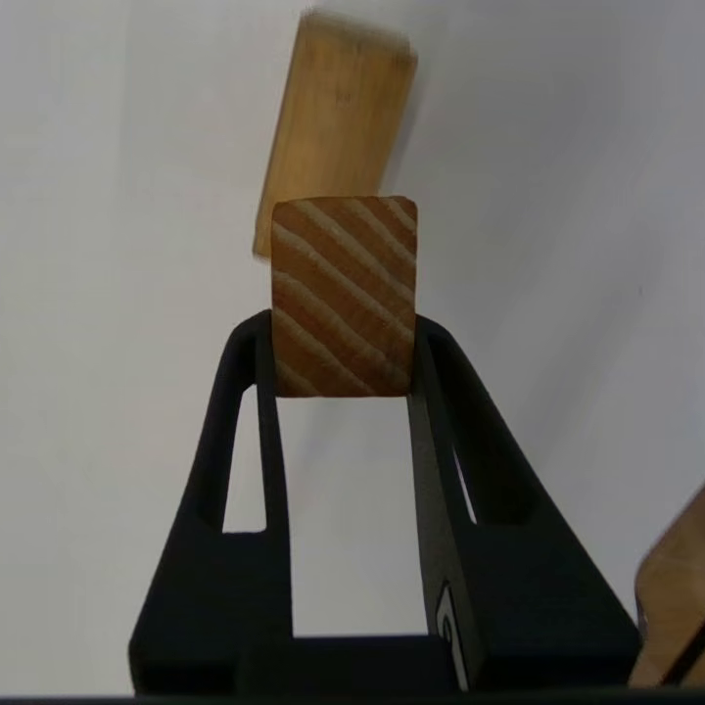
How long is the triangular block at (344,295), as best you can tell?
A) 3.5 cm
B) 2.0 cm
A
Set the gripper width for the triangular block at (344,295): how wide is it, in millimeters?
24 mm
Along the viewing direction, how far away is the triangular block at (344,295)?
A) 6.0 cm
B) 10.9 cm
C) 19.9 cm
B
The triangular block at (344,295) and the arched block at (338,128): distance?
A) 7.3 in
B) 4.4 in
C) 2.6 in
C
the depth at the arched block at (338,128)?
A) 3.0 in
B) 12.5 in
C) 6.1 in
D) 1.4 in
C
